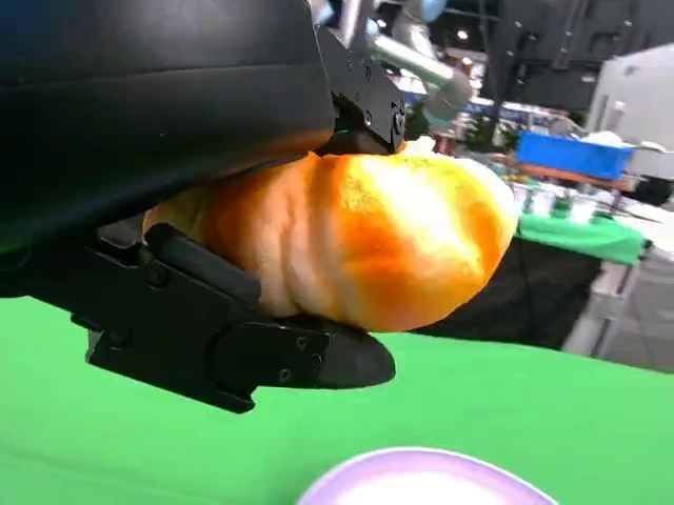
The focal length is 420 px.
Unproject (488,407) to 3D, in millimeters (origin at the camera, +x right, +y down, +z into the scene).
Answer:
(136, 144, 385)

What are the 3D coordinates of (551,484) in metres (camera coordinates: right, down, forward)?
(0.157, 0.174, 0.308)

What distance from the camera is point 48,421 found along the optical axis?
0.980ft

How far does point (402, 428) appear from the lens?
0.343 meters

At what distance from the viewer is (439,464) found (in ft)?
0.916

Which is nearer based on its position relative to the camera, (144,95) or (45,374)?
(144,95)

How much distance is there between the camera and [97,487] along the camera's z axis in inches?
10.07

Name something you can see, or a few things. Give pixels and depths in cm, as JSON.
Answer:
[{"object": "roll", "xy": [368, 238], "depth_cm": 10.3}]

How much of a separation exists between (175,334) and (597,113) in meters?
1.677

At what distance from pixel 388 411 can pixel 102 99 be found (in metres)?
0.350

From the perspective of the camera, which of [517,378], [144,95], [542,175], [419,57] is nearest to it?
[144,95]

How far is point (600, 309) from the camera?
0.925 m

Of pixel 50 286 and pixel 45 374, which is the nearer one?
pixel 50 286

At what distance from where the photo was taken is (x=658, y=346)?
970 millimetres

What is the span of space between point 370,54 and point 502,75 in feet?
3.673

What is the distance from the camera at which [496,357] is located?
1.561 ft

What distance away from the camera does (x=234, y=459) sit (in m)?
0.291
